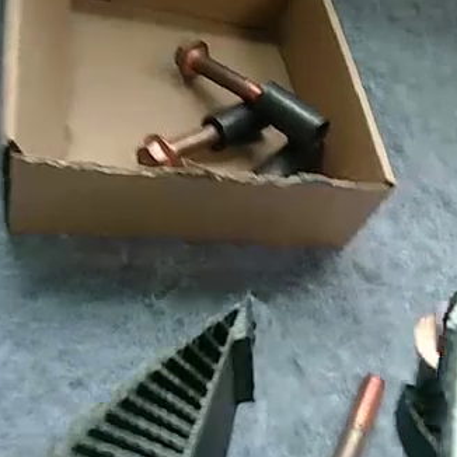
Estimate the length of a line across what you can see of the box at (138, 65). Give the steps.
True size ≈ 15.4 cm
Opposite edges: (3, 59), (357, 75)
Size in pixels = √((357 − 3)² + (75 − 59)²) = 354 px
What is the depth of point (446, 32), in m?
0.455
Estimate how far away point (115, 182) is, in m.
0.227
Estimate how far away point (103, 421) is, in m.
0.094
